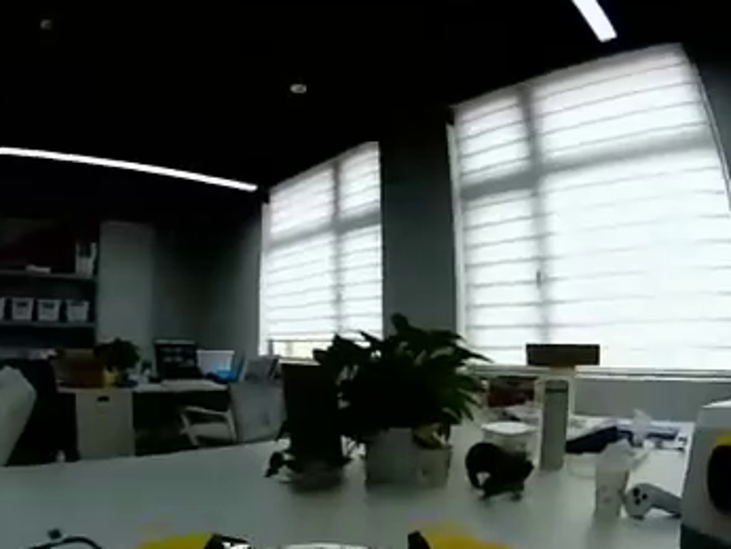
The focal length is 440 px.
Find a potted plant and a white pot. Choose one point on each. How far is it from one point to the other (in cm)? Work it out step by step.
Potted plant: pixel (406, 385), depth ~ 91.1 cm
White pot: pixel (398, 461), depth ~ 89.8 cm
Offset across the image ~ 16.1 cm
Depth offset = 91.1 - 89.8 = 1.3 cm
Distance = sqrt(offset across the image**2 + depth offset**2) = sqrt(16.1**2 + 1.3**2) = 16.2 cm
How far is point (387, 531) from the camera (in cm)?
66.6
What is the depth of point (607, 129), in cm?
182.0
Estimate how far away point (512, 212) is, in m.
2.357
